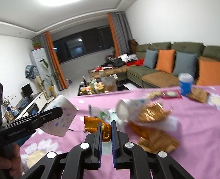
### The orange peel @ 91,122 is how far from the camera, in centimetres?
13.3 centimetres.

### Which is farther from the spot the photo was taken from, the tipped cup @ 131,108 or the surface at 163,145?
The tipped cup @ 131,108.

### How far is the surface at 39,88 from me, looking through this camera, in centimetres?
308.9 centimetres.

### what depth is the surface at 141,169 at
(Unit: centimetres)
5.3 centimetres.

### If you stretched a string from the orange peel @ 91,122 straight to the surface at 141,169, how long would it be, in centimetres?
9.2 centimetres.

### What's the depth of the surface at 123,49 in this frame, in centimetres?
380.0 centimetres.

